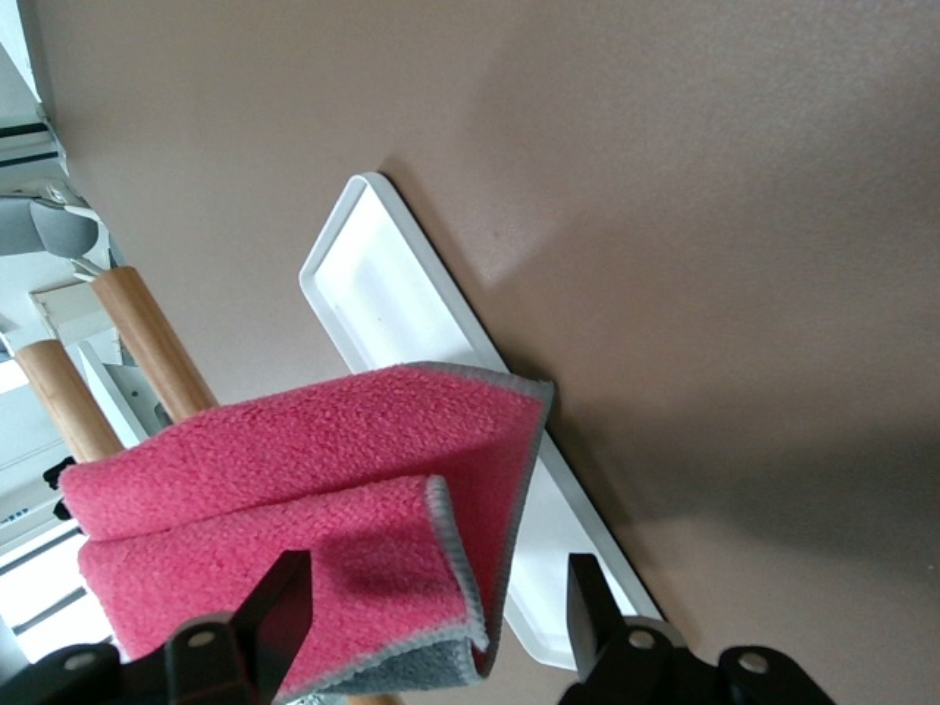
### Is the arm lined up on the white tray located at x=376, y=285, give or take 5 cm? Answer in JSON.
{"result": false}

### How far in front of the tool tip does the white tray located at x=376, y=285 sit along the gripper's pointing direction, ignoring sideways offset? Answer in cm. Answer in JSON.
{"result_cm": 9.9}

